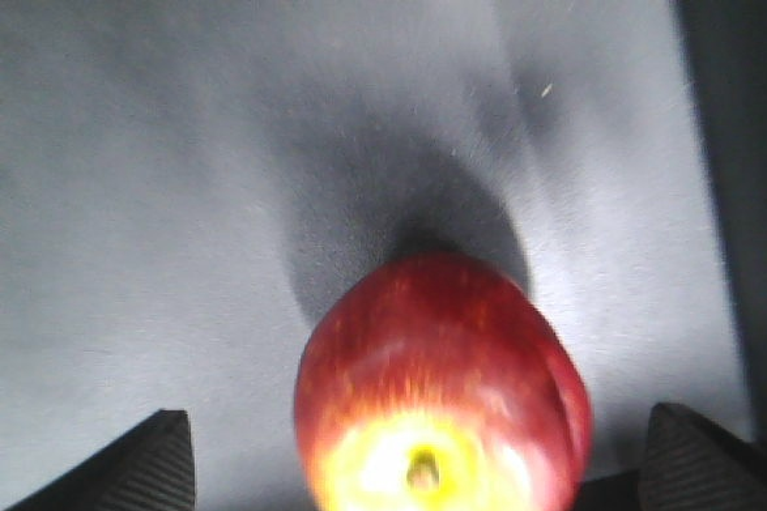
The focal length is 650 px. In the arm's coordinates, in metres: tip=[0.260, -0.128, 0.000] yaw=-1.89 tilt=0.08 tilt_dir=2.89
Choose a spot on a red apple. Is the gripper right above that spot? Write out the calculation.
Red apple: at (443, 412)
Where the gripper would land: (419, 409)
Gap right in the image ~ 0.004 m
Gap up in the image ~ -0.001 m
Image right, in the arm's axes = (cos(yaw), sin(yaw)) = (cos(-1.89), sin(-1.89)) = (-0.314, -0.949)
Image up, in the arm's axes = (-sin(yaw), cos(yaw)) = (0.949, -0.314)
Move = gap right * image right + gap up * image up = 0.004 * (-0.314, -0.949) + (-0.001) * (0.949, -0.314) = (-0.002, -0.003) m
Goal = tip + move = (0.260, -0.128) + (-0.002, -0.003) = (0.258, -0.131) m
Length of the move = sqrt((-0.002)**2 + (-0.003)**2) = 0.004 m
Lined up (within 0.02 m)? 0.004 < 0.02, so yes
